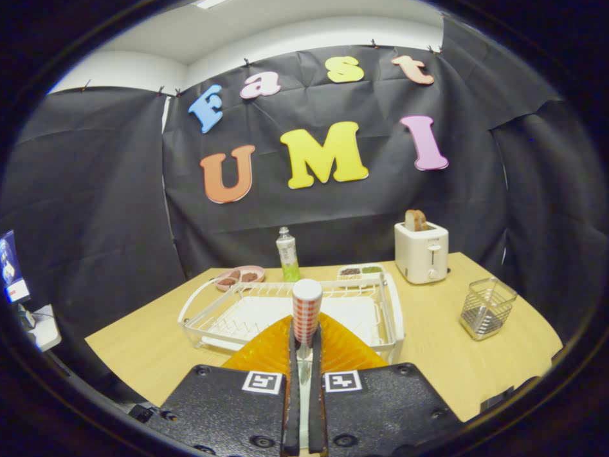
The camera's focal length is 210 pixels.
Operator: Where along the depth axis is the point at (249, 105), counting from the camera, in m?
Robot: 0.857
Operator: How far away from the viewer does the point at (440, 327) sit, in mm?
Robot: 299
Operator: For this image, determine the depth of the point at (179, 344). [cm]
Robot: 31.7
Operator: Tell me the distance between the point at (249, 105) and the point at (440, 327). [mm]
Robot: 1238
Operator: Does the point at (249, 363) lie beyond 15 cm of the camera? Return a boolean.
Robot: False
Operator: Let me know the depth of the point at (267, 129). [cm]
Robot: 86.3
